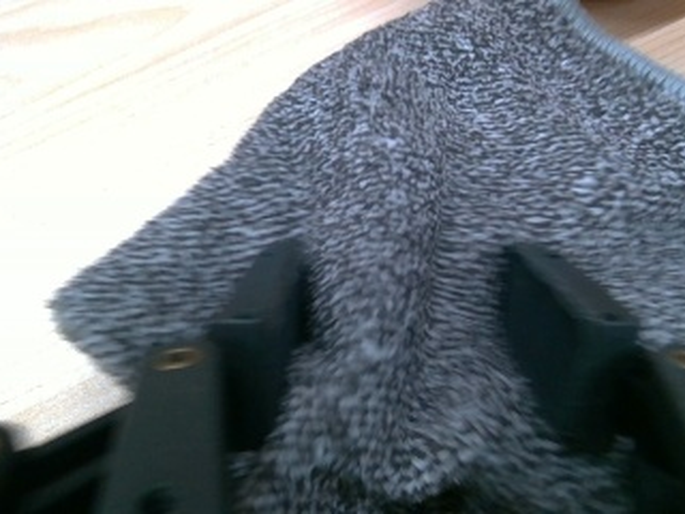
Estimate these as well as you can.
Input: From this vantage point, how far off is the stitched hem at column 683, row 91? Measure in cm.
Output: The stitched hem at column 683, row 91 sits about 10.9 cm away.
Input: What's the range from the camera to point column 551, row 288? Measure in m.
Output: The depth is 0.077 m.
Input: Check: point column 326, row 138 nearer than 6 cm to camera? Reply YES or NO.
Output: NO
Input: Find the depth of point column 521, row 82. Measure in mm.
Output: Estimated at 116 mm.
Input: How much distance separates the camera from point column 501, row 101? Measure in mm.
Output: The depth is 112 mm.
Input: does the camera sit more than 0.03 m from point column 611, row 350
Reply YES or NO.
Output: YES
